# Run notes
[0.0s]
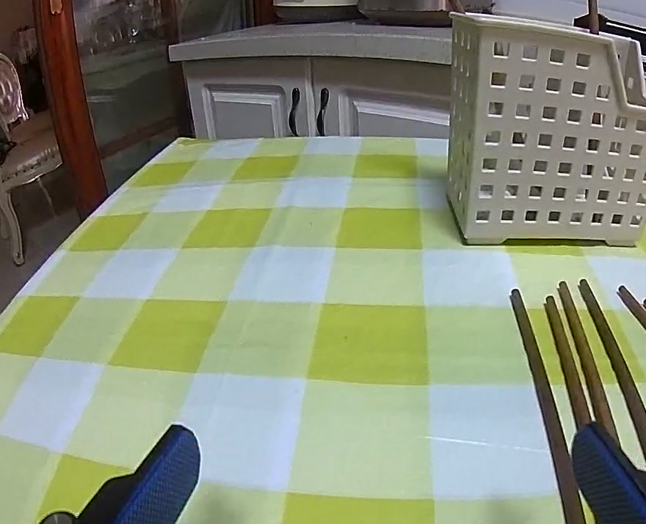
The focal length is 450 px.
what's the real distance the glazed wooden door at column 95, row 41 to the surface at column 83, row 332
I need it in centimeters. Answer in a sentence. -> The estimated distance from the surface at column 83, row 332 to the glazed wooden door at column 95, row 41 is 97.7 cm.
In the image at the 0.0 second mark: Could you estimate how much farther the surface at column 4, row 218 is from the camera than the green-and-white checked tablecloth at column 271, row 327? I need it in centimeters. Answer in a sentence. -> The surface at column 4, row 218 is more remote from the camera than the green-and-white checked tablecloth at column 271, row 327 by 154.4 cm.
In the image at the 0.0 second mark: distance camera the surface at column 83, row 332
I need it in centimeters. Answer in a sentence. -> The z-distance from the camera to the surface at column 83, row 332 is 24.9 cm.
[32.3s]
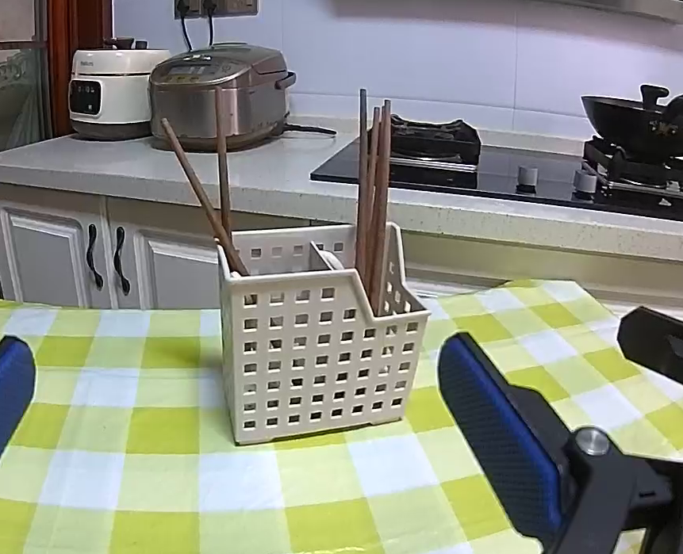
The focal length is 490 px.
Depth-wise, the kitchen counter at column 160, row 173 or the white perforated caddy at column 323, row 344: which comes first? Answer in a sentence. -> Between the kitchen counter at column 160, row 173 and the white perforated caddy at column 323, row 344, the one more in the foreground is the white perforated caddy.
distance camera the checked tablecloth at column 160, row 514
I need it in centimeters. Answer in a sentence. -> The checked tablecloth at column 160, row 514 lies at roughly 28.6 cm from the camera.
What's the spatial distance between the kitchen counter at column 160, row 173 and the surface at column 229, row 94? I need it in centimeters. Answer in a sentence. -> The real-world distance between the kitchen counter at column 160, row 173 and the surface at column 229, row 94 is approximately 23.2 cm.
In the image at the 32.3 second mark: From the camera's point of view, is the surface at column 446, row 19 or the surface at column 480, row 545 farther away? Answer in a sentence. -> Of the pair the surface at column 480, row 545 and the surface at column 446, row 19, the one farther out is the surface at column 446, row 19.
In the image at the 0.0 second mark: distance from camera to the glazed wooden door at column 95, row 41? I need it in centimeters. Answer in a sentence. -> The glazed wooden door at column 95, row 41 lies at roughly 91.2 cm from the camera.
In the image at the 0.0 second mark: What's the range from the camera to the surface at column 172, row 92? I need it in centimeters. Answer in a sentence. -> The z-distance from the camera to the surface at column 172, row 92 is 118.9 cm.
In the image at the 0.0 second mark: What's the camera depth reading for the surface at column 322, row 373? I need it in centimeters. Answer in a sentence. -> The surface at column 322, row 373 lies at roughly 20.9 cm from the camera.
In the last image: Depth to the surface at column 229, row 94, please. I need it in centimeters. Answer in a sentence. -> Relative to the camera, the surface at column 229, row 94 sits at a depth of 87.6 cm.
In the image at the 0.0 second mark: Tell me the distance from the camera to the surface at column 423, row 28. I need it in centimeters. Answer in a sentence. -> From where the picture was taken, the surface at column 423, row 28 is about 76.3 cm away.
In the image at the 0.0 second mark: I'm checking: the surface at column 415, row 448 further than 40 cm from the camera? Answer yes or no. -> No.
